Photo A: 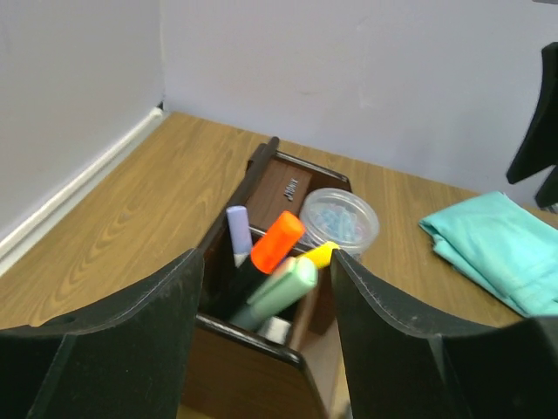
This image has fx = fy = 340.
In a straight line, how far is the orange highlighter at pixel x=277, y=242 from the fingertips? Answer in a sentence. Measured from the fingertips, the orange highlighter at pixel x=277, y=242 is 5.0 centimeters away.
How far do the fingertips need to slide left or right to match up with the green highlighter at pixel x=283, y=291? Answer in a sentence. For the fingers to line up with the green highlighter at pixel x=283, y=291, the hand should shift 0.8 centimeters to the right.
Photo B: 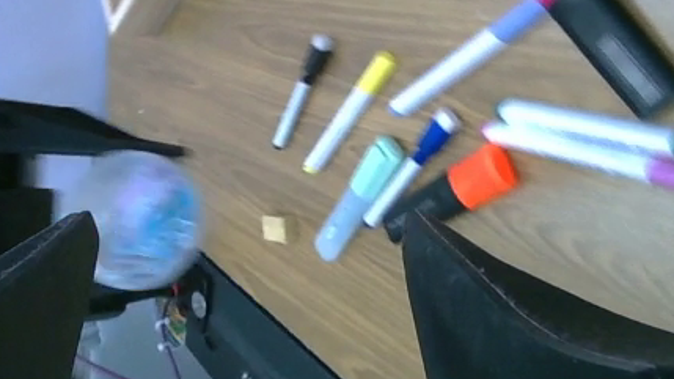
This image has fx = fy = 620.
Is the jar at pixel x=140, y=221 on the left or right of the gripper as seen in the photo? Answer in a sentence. With the gripper as reference, the jar at pixel x=140, y=221 sits to the left.
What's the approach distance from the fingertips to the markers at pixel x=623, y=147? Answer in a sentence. In the pointing direction, the distance still to close between the jaws and the markers at pixel x=623, y=147 is 10.0 centimeters.
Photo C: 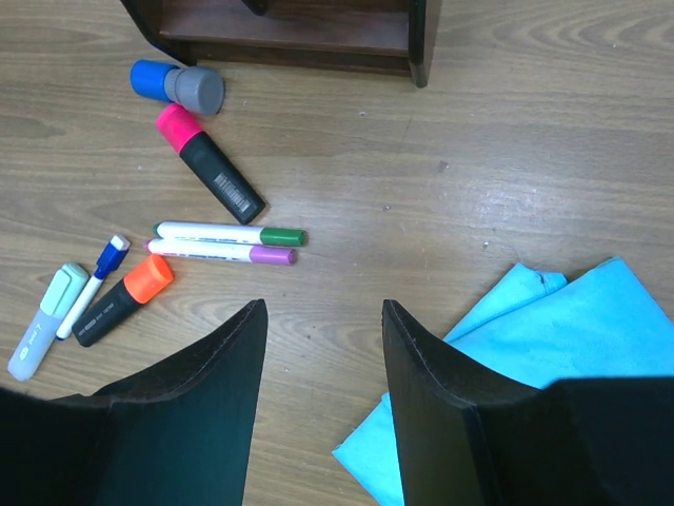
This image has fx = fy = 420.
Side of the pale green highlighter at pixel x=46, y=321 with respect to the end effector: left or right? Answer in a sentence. With the gripper as reference, the pale green highlighter at pixel x=46, y=321 sits to the left.
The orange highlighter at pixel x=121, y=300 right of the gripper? no
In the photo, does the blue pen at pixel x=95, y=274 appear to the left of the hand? yes
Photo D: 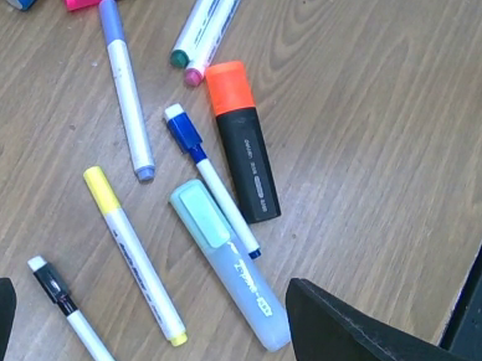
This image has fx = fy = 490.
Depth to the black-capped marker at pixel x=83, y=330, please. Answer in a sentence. From the lens, the black-capped marker at pixel x=83, y=330 is about 29.1 centimeters away.
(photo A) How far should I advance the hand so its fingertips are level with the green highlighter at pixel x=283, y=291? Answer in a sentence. Along where the gripper points, the separation between its tips and the green highlighter at pixel x=283, y=291 is 1.1 centimeters.
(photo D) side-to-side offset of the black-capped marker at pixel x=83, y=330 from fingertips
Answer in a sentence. The left/right gap between the gripper fingers and the black-capped marker at pixel x=83, y=330 measures 4.5 centimeters to the left.
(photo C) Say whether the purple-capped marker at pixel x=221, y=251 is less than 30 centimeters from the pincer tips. yes
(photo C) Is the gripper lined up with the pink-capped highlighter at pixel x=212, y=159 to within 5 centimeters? no
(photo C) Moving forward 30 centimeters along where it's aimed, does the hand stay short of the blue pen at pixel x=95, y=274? no
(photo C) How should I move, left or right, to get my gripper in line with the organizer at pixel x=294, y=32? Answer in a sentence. To bring the tool in line with the organizer at pixel x=294, y=32, nudge it left.
